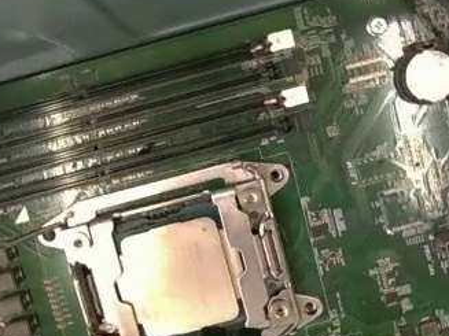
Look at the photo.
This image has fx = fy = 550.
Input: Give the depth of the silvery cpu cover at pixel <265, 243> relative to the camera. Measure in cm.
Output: 21.4 centimeters
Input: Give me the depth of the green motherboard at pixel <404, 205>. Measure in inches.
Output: 8.7 inches
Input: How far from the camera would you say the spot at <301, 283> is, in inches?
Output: 8.8 inches
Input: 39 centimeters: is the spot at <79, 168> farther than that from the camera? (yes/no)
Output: no
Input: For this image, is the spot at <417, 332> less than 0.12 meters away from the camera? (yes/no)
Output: no
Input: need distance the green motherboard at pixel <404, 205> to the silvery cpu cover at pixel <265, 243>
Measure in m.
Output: 0.058 meters
